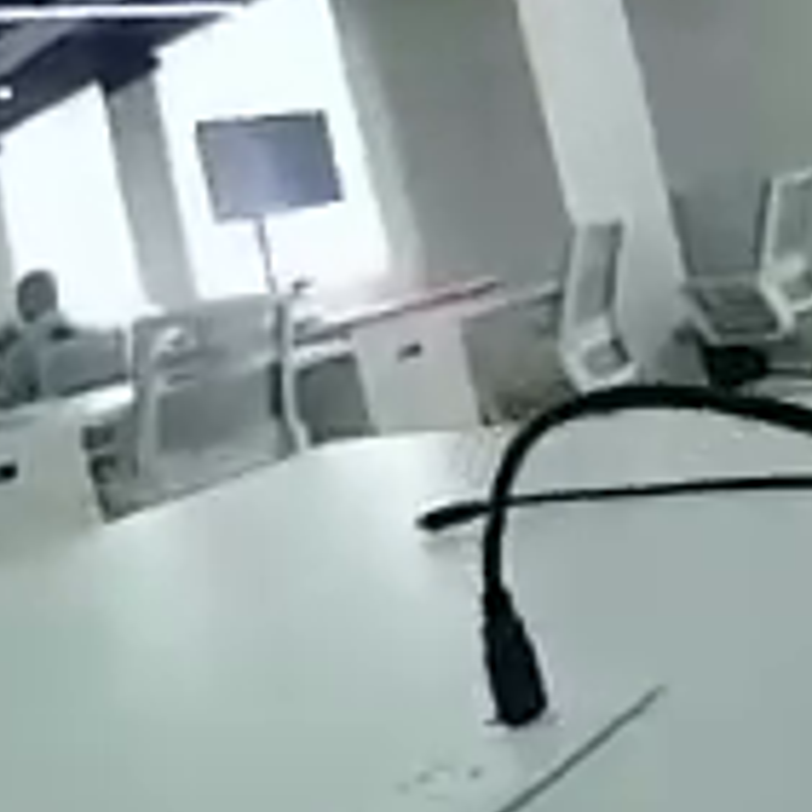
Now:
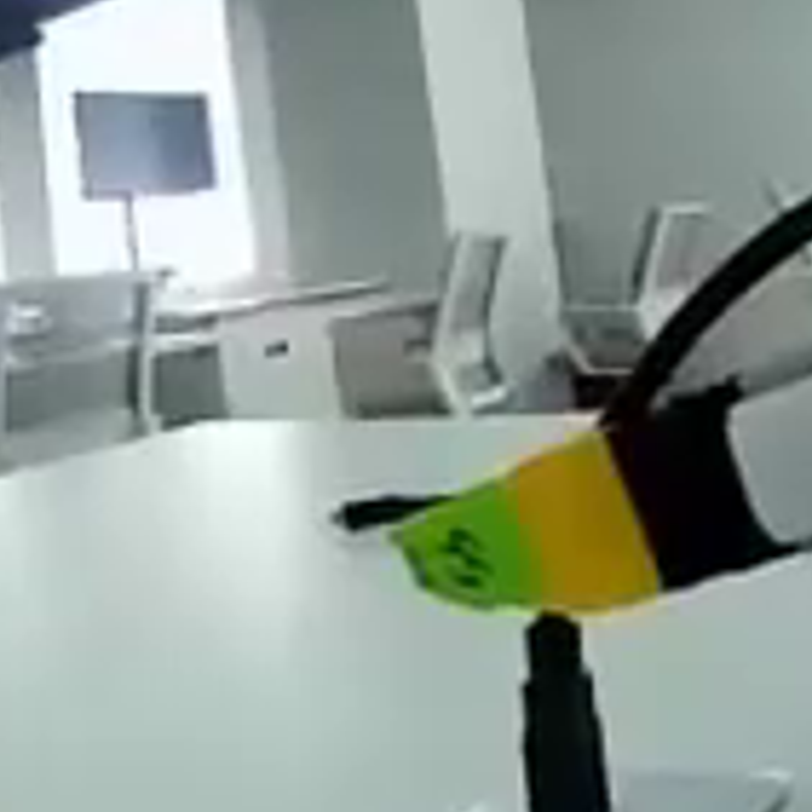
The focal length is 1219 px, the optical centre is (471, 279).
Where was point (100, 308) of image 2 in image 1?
[241, 325]
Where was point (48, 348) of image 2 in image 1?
[195, 369]
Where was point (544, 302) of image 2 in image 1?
[666, 278]
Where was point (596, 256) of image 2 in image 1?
[714, 230]
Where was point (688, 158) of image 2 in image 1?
[788, 125]
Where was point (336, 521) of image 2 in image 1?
[422, 526]
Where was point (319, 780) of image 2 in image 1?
[390, 696]
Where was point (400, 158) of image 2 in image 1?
[516, 153]
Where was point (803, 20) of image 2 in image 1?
out of view
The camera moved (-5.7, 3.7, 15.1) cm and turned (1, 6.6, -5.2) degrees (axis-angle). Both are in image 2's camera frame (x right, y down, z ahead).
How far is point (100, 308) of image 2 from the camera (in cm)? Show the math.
Match in image 1: (241, 325)
Lens distortion: too large to triangulate
Estimated depth: about 252.2 cm
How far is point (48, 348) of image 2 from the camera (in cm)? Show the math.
Match in image 1: (195, 369)
Lens distortion: too large to triangulate
Estimated depth: about 243.6 cm
